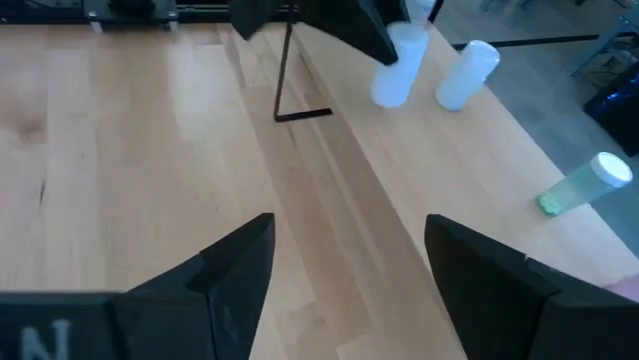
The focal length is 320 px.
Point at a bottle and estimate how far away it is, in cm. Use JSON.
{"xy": [604, 174], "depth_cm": 23.6}
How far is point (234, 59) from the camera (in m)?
0.518
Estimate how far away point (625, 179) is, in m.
0.235
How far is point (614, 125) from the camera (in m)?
2.266
